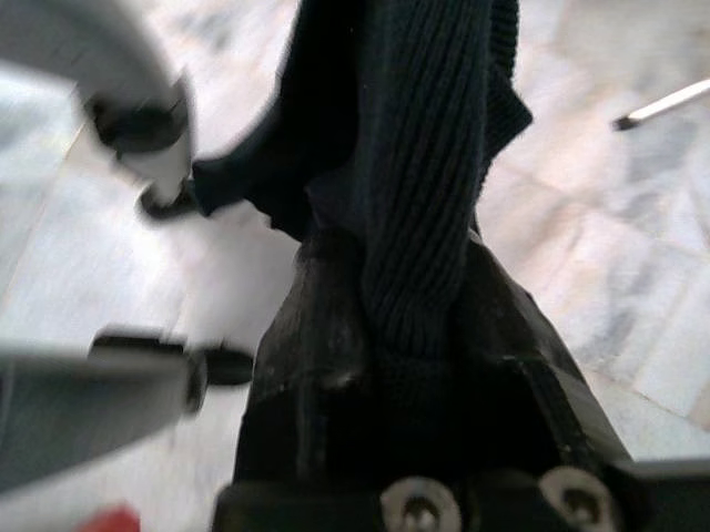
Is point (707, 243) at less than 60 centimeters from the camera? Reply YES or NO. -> NO.
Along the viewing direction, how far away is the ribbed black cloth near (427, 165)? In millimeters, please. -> 58 millimeters.
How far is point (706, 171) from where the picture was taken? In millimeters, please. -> 848 millimeters.
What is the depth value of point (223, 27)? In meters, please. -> 0.807 meters.
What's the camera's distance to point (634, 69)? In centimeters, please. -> 87.3 centimeters.
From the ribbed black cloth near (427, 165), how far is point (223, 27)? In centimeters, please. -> 88.8 centimeters.
